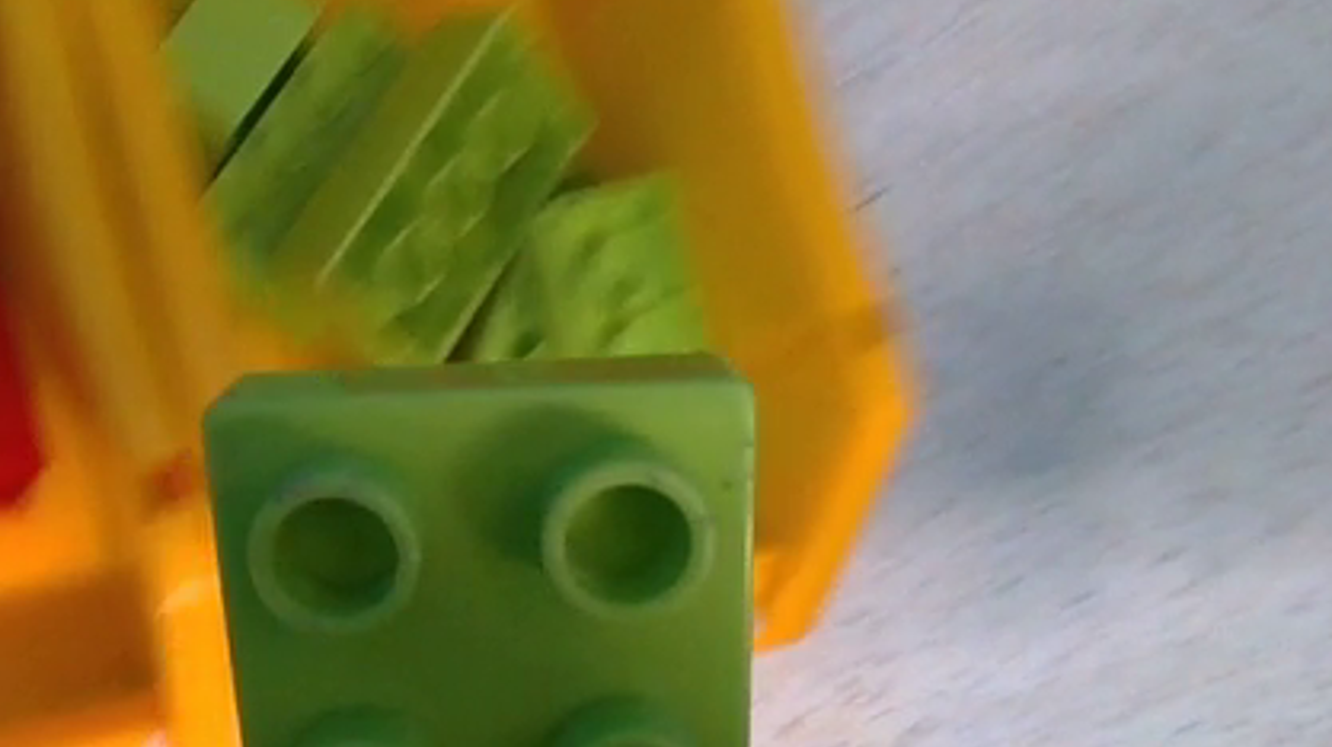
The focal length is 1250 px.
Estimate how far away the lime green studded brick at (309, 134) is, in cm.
23.4
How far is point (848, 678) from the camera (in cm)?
29.8
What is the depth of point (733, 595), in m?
0.076
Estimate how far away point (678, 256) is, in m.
0.244
